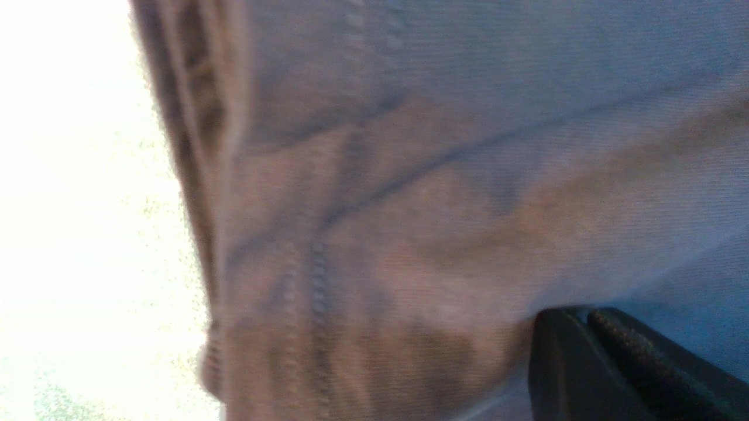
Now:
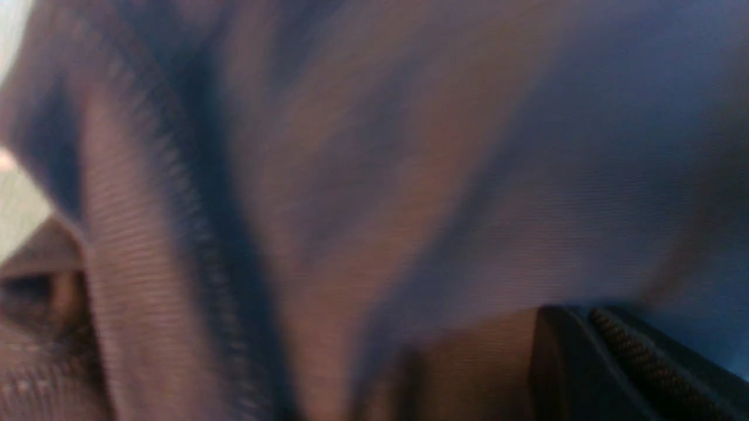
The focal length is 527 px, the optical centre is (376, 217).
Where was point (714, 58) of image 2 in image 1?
out of view
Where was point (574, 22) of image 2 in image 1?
out of view
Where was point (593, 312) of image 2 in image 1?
on the gripper
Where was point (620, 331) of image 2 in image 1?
on the gripper
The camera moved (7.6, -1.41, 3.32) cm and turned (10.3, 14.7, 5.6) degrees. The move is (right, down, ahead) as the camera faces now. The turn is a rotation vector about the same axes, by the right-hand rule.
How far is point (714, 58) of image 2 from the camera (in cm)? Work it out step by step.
In image 1: out of view, so can't triangulate
Estimated depth ≈ 12.0 cm
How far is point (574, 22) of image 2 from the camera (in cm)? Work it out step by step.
In image 1: out of view, so can't triangulate
Estimated depth ≈ 11.8 cm
